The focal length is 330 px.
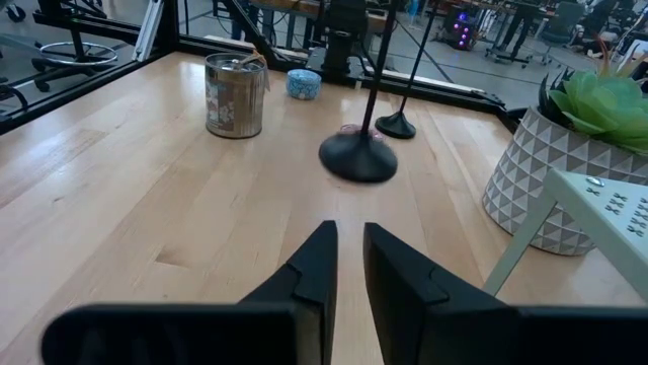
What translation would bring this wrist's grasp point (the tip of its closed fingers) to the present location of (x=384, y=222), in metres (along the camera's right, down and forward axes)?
(0.055, 0.026, 0.240)

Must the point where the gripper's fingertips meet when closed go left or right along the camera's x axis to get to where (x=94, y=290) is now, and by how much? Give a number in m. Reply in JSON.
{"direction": "left", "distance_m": 0.172}

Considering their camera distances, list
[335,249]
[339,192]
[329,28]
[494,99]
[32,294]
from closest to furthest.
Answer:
[335,249]
[32,294]
[339,192]
[329,28]
[494,99]

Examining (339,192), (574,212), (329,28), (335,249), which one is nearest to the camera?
(335,249)

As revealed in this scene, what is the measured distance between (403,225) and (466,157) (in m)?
0.233

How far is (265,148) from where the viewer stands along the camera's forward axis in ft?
1.416

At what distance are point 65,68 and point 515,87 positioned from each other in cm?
457.4

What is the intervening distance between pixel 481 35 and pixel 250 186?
536.3 centimetres

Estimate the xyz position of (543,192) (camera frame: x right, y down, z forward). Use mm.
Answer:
(140, 8, 208)

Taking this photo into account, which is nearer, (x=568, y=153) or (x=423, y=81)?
(x=568, y=153)

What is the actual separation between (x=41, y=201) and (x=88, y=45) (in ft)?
9.489

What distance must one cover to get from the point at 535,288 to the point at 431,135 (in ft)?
1.037

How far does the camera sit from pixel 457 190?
0.430 m

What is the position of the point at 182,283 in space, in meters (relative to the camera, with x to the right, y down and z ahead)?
(-0.105, 0.078, 0.248)

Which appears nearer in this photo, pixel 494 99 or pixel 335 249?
pixel 335 249

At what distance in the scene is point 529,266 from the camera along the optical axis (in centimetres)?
33.2

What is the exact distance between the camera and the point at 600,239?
164 mm

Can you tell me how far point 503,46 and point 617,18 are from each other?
1.228 meters

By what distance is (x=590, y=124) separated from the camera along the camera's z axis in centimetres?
28.1

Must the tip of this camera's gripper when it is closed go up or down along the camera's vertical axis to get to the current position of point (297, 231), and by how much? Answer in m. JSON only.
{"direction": "down", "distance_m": 0.031}

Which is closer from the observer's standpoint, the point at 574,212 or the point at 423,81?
the point at 574,212

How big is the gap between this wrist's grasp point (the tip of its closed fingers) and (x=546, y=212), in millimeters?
161

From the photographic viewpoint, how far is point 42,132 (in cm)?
37.6

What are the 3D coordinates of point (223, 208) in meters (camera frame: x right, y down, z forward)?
(-0.097, 0.028, 0.324)

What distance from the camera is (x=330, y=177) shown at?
401 millimetres

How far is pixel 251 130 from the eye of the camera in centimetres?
44.4

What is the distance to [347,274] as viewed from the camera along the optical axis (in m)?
0.283
